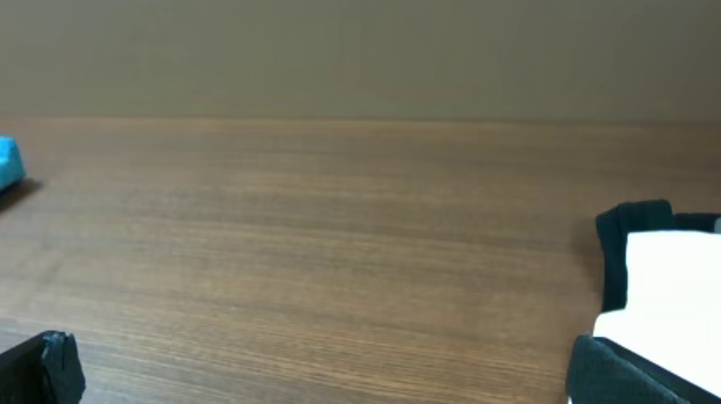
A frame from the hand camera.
(1) Please estimate how far the white garment at pixel [680, 262] lies ahead of the gripper tips along its pointing axis.
Solution: Approx. 19.1 centimetres
(2) From the jaws, how far left or right is the white garment at pixel [680, 262]?
Solution: 21.1 centimetres right
